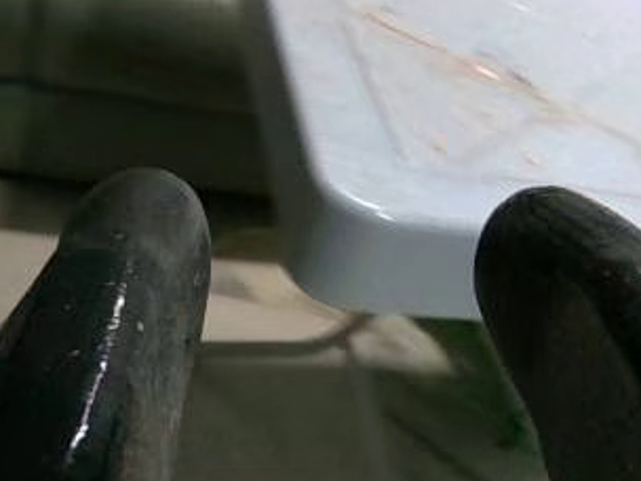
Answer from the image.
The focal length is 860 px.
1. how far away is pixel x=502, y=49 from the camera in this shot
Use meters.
Roughly 0.423 m
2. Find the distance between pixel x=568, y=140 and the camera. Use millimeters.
Roughly 357 mm
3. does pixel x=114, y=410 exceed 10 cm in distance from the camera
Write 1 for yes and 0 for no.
0
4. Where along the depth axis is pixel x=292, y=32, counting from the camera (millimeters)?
Roughly 366 mm
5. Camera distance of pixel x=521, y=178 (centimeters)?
Roughly 31.6 cm
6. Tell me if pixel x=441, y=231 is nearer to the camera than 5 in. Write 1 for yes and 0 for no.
0
